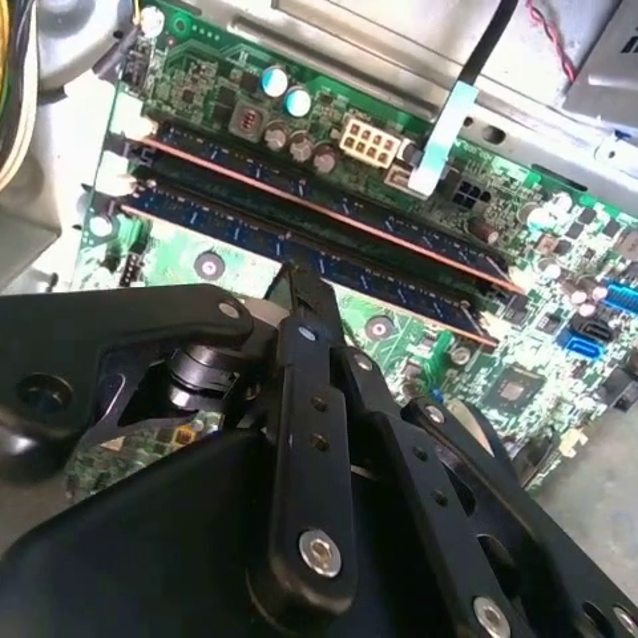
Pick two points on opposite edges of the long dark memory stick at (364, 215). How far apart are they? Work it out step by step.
Real size ~ 12.9 cm
Endpoints: (157, 131), (505, 272)
Apparent size = sqrt((505 - 157)**2 + (272 - 131)**2) = 375 px
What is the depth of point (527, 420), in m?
0.247
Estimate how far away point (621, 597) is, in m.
0.083
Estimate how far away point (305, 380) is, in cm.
9.6
